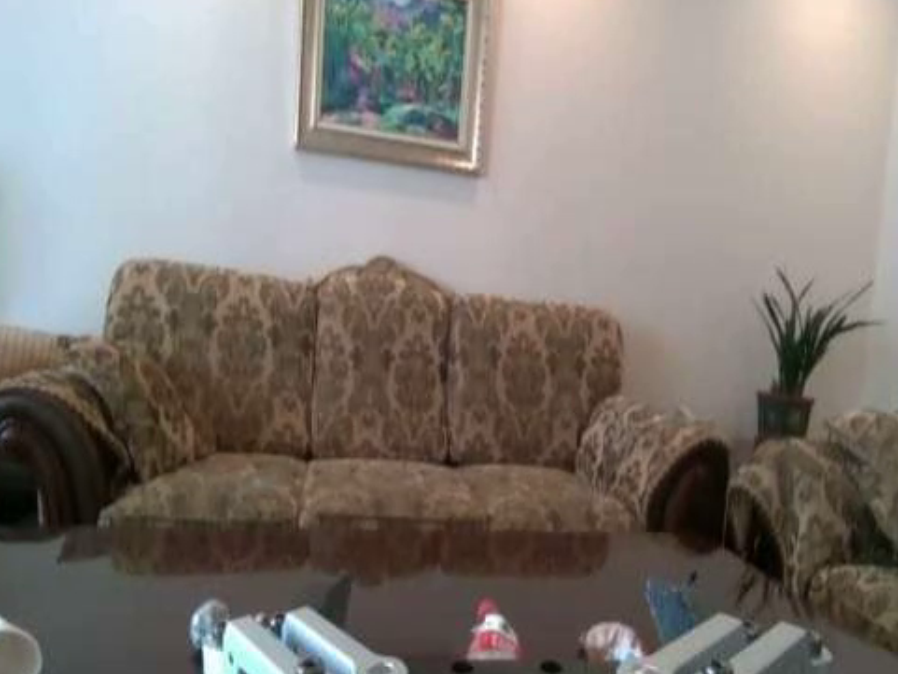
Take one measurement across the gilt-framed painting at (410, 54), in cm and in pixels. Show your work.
Real size ≈ 79.7 cm
Edges: (300, 49), (485, 58)
Apparent size = √((485 − 300)² + (58 − 49)²) = 185 px
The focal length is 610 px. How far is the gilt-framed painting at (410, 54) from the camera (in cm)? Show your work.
Depth = focal length × real size / apparent size = 610 × 79.7 / 185 = 262.8 cm
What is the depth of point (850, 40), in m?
3.13
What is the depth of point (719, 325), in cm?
307.1
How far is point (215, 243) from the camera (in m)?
2.55
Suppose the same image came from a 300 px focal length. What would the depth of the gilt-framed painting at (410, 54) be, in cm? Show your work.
Depth = focal length × real size / apparent size = 300 × 79.7 / 185 = 129.2 cm
